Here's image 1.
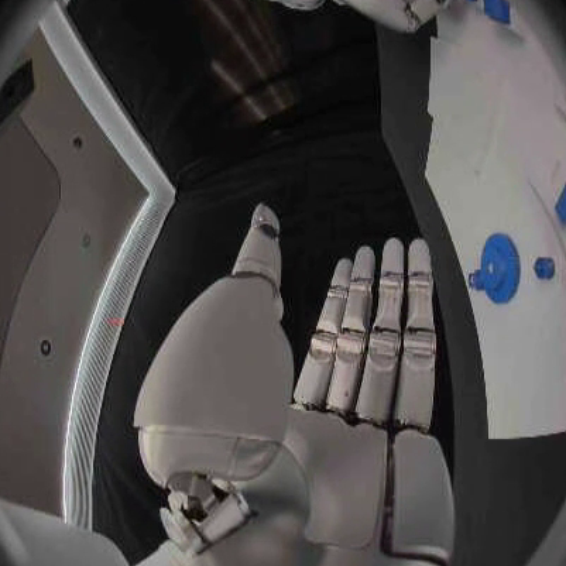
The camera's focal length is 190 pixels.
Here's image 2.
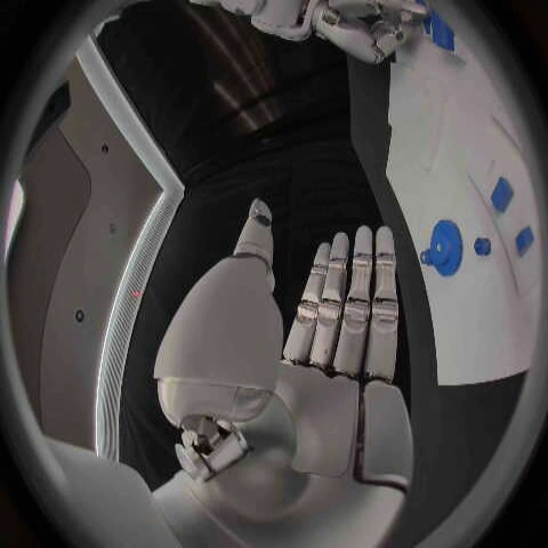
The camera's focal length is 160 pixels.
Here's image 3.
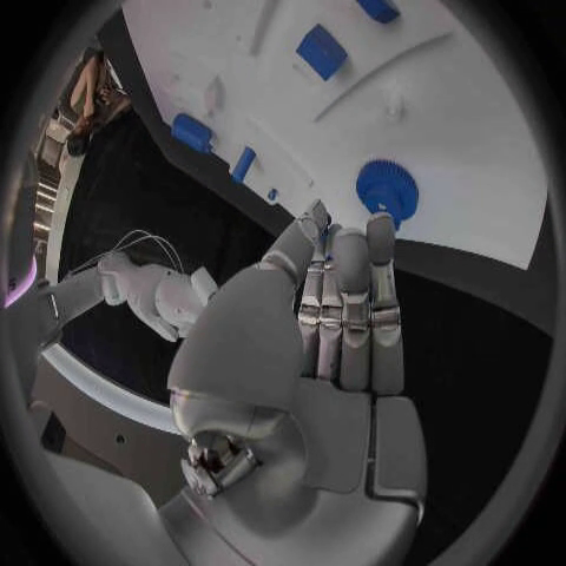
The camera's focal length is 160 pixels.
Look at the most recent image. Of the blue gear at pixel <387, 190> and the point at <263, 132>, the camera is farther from the point at <263, 132>.
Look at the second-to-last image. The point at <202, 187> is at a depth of 141.3 centimetres.
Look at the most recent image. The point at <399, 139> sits 7.8 centimetres from the camera.
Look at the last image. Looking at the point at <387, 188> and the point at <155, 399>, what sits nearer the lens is the point at <387, 188>.
